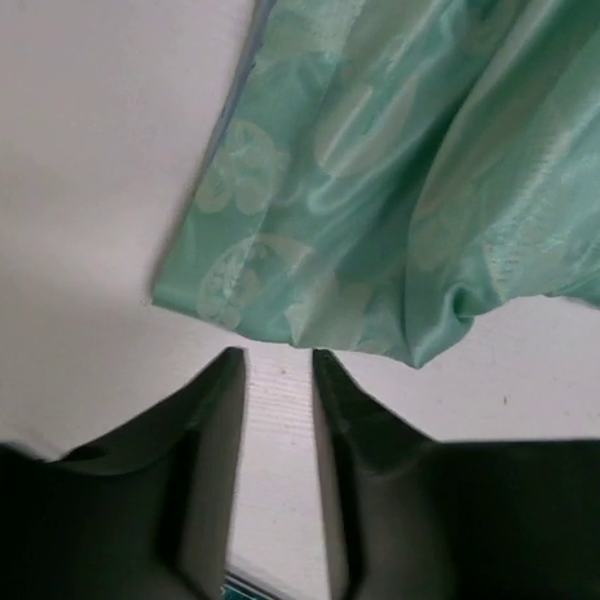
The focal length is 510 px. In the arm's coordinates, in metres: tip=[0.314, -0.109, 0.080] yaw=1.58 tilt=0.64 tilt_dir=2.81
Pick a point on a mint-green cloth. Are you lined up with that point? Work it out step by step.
Mint-green cloth: pixel (365, 181)
Going straight down, the gripper lands at: (244, 299)
Gap right in the picture ≈ 0.050 m
Gap up in the picture ≈ 0.046 m
Picture right, in the arm's axes = (cos(yaw), sin(yaw)) = (cos(1.58), sin(1.58)) = (-0.009, 1.000)
Picture up, in the arm's axes = (-sin(yaw), cos(yaw)) = (-1.000, -0.009)
Move = gap right × picture right + gap up × picture up = 0.050 × (-0.009, 1.000) + 0.046 × (-1.000, -0.009) = (-0.046, 0.050) m
New position = tip + move = (0.314, -0.109) + (-0.046, 0.050) = (0.268, -0.059) m
Length of the move = √((-0.046)² + 0.050²) = 0.068 m
Lined up (within 0.02 m)? 0.068 ≥ 0.02, so no
